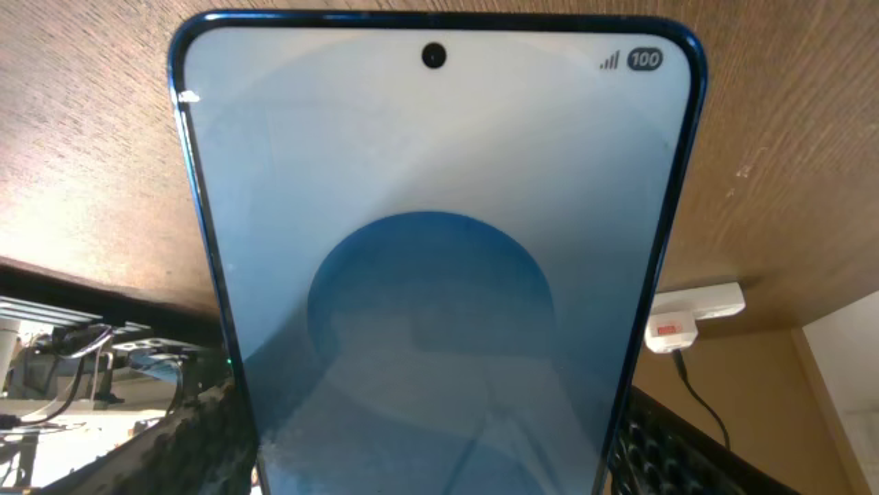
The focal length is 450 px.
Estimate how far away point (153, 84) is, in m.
0.168
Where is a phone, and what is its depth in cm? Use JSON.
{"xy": [434, 156], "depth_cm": 6.8}
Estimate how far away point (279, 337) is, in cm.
8.2
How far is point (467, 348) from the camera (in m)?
0.081
